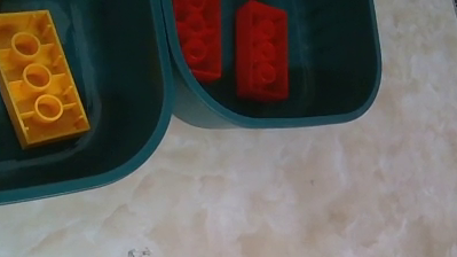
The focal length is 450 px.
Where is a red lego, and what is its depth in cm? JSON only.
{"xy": [260, 23], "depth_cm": 31.2}
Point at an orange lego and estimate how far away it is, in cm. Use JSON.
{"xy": [22, 43], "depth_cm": 22.4}
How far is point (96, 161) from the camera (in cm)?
23.7
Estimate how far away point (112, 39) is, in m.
0.253
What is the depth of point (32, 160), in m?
0.240
